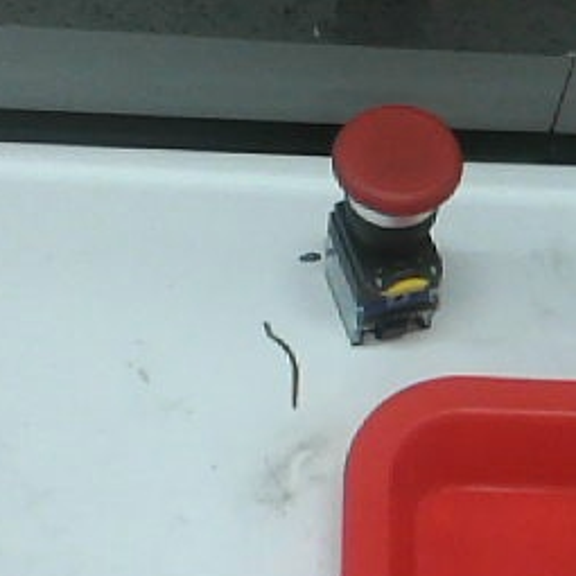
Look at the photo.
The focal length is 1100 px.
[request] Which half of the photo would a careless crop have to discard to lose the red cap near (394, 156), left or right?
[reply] right
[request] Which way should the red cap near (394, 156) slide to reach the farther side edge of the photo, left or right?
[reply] left
